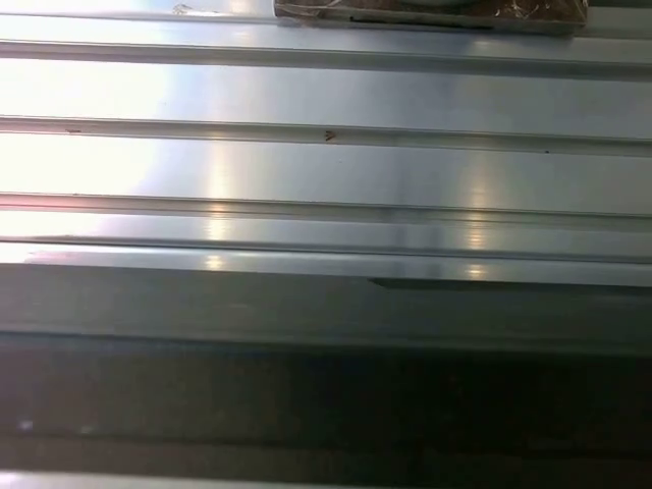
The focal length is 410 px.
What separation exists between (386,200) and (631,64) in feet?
0.48

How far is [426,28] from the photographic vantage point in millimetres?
210

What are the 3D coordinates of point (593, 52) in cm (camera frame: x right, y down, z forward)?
(14.2, -10.4, 21.1)

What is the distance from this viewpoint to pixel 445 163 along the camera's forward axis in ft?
0.70

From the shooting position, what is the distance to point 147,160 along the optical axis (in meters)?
0.21

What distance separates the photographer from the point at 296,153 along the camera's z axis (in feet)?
0.70

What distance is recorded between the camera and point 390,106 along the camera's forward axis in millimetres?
211

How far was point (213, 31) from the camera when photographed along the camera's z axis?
209 mm

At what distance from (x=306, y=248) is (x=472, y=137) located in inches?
4.14

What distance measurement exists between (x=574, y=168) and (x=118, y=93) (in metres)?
0.24

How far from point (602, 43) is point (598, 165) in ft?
0.21

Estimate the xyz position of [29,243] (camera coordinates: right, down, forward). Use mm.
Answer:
(-155, -3, 211)

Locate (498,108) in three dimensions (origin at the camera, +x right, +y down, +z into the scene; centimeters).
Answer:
(9.2, -7.4, 21.1)

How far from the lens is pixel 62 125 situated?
0.21 m

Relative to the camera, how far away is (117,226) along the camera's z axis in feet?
0.69

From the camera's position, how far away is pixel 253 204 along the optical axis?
0.21 metres

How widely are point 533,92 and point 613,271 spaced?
4.08 inches

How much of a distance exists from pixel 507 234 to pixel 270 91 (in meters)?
0.14
